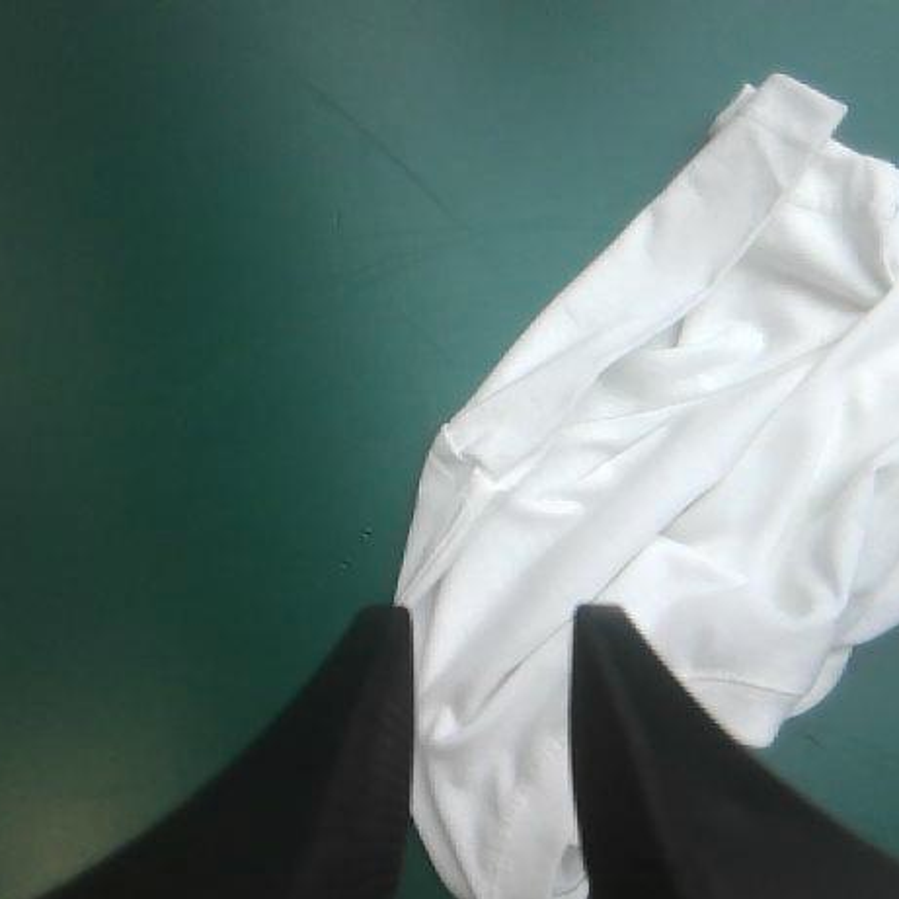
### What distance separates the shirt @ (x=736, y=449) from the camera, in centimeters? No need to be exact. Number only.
36

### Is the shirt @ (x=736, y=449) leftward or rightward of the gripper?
right

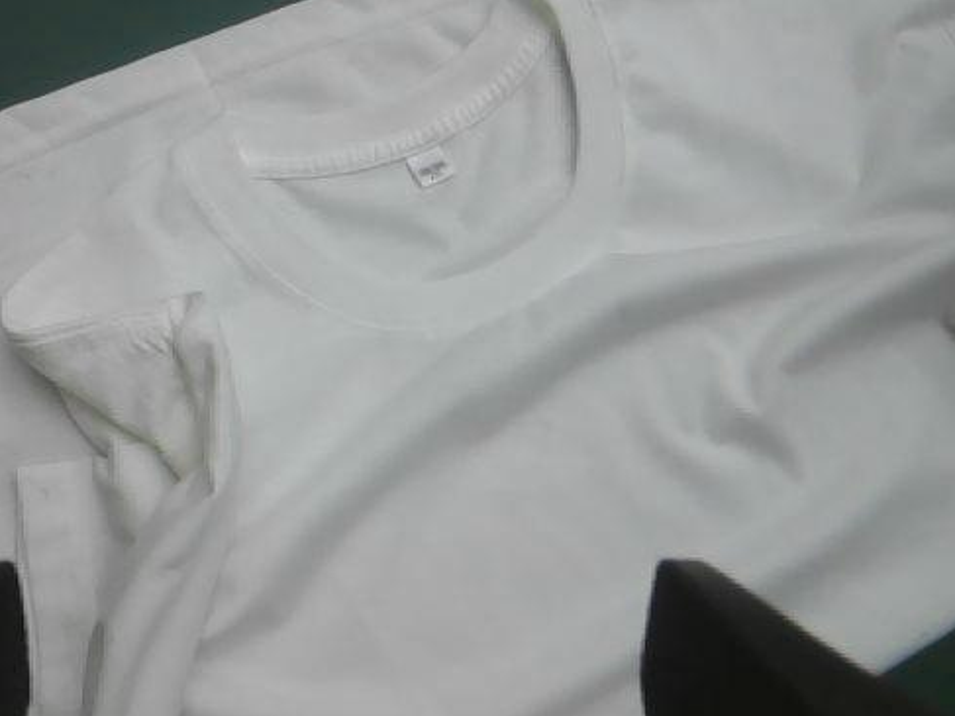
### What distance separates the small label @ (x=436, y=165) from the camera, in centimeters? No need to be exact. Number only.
39

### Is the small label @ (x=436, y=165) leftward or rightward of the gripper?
right

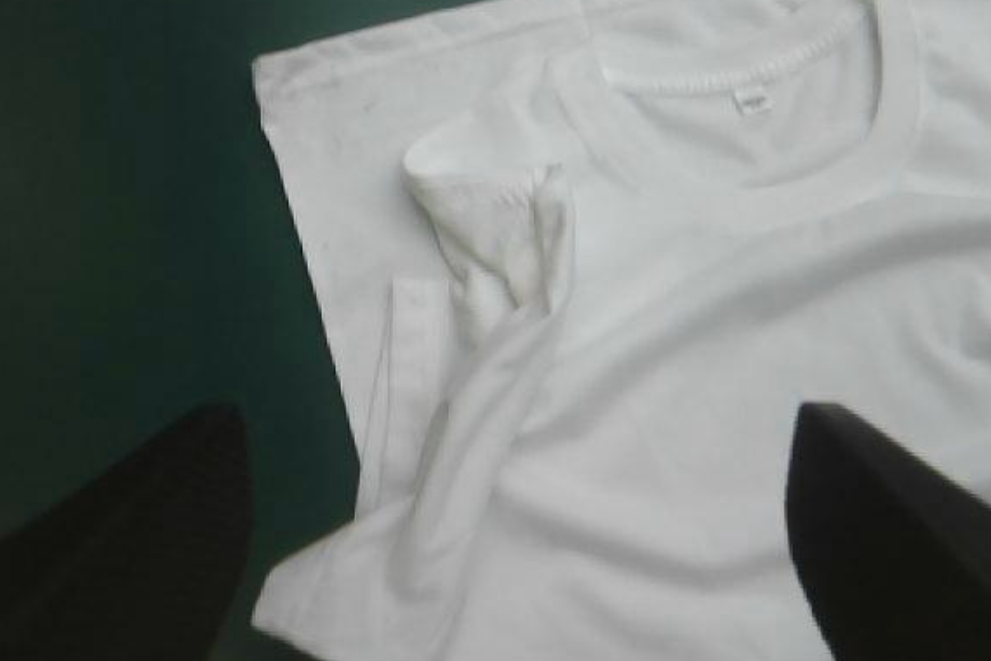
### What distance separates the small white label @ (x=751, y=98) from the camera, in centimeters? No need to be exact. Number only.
43

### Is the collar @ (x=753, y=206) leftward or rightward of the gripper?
right

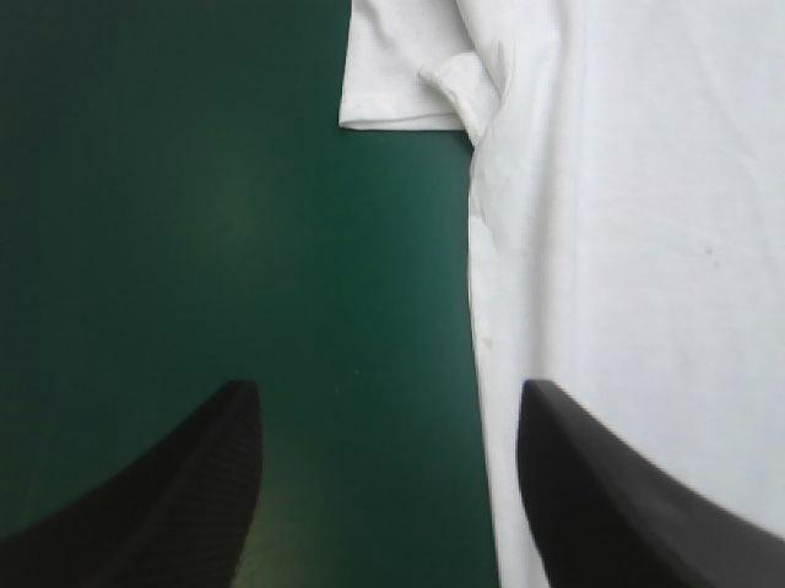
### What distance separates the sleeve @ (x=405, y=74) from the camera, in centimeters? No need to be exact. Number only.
35

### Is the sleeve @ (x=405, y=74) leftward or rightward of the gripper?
right

